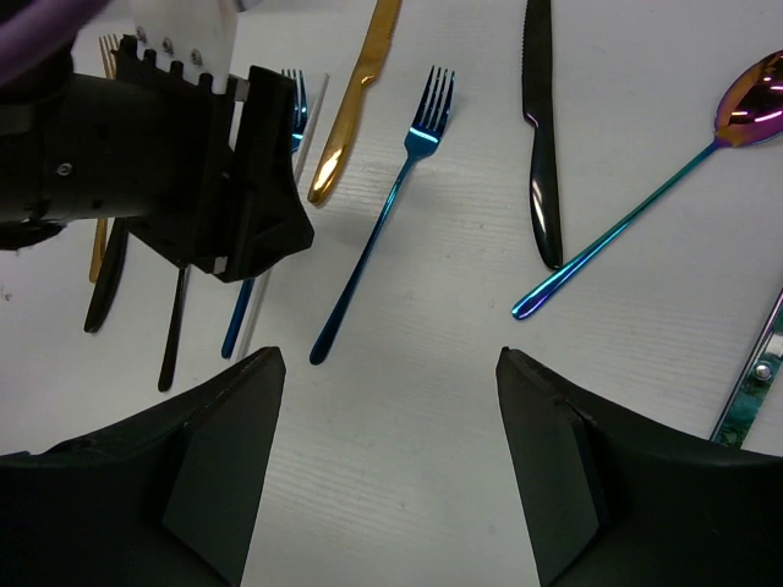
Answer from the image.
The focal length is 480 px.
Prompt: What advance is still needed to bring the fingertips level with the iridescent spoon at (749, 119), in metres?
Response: 0.159 m

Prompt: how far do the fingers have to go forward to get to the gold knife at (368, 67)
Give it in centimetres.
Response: 26.6 cm

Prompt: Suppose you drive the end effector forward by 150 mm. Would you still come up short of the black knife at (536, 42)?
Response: Yep

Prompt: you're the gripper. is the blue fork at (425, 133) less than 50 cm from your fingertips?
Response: Yep

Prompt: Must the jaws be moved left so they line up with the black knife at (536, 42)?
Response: Nope

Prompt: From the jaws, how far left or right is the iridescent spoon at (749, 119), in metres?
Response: 0.195 m right

